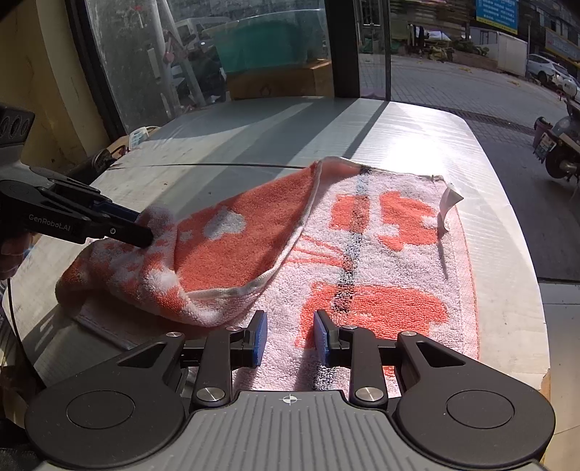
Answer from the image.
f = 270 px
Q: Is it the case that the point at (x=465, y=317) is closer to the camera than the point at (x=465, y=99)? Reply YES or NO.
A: YES
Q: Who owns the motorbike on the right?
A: The photo doesn't show who owns it, so I can't tell.
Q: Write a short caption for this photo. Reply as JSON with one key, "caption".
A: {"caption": "A partly folded red and white cloth on a pale table, with black grippers in view"}
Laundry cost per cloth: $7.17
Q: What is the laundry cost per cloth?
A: The laundry cost per cloth is $7.17.
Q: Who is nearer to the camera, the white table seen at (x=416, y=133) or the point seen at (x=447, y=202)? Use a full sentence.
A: Looking at the white table seen at (x=416, y=133) and the point seen at (x=447, y=202), the camera sits closer to the point seen at (x=447, y=202).
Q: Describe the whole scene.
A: A red and white patterned cloth lies on a long pale table, with one side folded over and bunched up. Black gripper jaws show at the bottom of the view, and another black gripper reaches in from the left. Behind the table are a cardboard box, a paved area outside, a parked motorbike and a white car.
